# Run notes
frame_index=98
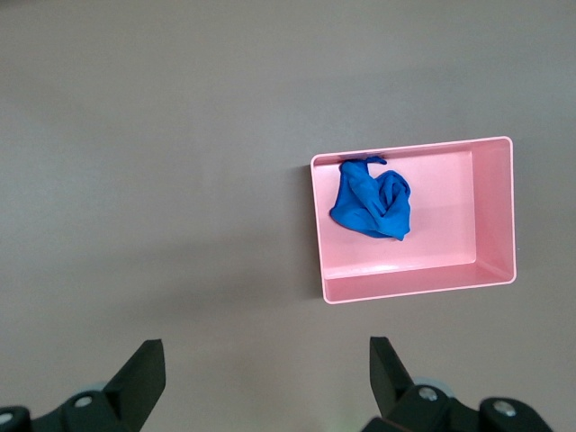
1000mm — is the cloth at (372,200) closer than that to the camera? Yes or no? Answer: Yes
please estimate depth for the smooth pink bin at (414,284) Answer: Looks like 605mm.
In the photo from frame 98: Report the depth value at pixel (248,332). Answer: Close to 672mm.
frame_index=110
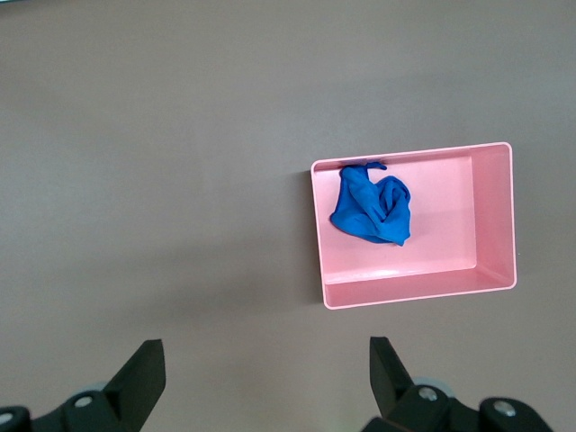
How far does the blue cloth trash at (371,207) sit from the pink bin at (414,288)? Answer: ~165mm
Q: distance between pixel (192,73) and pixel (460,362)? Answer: I get 750mm.
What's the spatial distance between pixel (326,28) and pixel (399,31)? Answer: Roughly 131mm.
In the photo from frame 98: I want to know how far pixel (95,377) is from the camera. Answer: About 675mm from the camera.
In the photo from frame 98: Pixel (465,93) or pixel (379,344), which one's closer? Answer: Pixel (379,344), I think.
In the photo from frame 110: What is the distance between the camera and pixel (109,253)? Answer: That's 647mm.
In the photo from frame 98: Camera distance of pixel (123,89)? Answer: Around 613mm.
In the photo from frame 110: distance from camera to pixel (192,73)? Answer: Close to 617mm.
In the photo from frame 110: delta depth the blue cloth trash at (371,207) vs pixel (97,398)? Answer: Depth difference is 482mm.
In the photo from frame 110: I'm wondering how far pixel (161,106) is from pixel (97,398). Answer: ~600mm
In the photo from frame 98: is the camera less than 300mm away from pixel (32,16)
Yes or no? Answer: No
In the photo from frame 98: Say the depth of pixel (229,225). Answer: Pixel (229,225) sits about 647mm away.
